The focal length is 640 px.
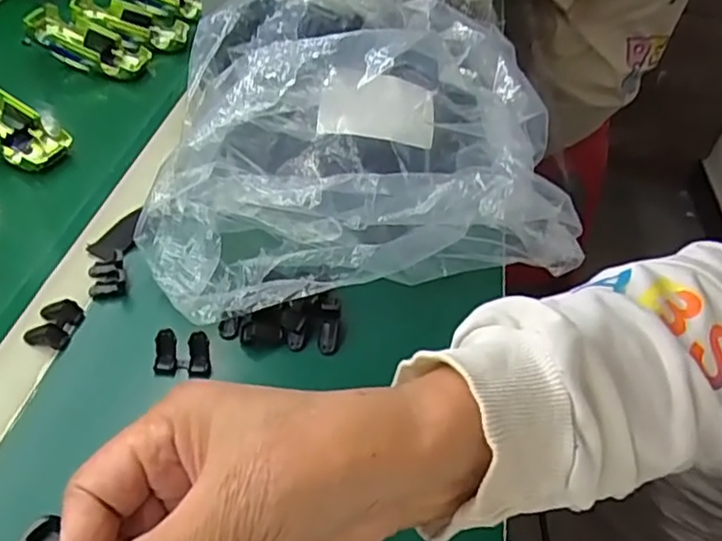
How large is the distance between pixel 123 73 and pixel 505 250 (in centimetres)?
47.0

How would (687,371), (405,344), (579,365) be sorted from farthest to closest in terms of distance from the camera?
(405,344), (687,371), (579,365)

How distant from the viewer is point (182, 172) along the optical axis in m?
0.461

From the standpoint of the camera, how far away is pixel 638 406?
26.3cm

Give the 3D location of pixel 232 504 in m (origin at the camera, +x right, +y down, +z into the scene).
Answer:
(-0.038, 0.070, 0.188)

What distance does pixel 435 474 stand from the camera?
0.212 meters

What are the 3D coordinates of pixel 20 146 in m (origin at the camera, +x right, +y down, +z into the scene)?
(-0.329, -0.120, 0.606)

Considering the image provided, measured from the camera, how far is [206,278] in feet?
1.521

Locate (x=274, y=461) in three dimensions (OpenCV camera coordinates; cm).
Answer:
(-2.7, 5.9, 19.4)

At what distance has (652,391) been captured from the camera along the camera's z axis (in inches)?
10.41

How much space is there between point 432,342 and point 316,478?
12.74 inches

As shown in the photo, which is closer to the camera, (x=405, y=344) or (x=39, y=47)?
(x=405, y=344)

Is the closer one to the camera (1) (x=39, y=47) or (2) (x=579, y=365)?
(2) (x=579, y=365)

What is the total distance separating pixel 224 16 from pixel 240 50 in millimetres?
36

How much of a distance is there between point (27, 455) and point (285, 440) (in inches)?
10.30

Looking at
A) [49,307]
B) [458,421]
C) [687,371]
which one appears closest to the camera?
[458,421]

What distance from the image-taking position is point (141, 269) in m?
0.486

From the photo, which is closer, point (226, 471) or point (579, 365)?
point (226, 471)

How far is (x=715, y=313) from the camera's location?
28.5 centimetres

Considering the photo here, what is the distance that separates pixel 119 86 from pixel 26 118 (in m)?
0.141

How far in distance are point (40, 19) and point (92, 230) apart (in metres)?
0.356

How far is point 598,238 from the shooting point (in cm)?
172.1

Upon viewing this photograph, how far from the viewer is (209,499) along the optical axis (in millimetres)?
192
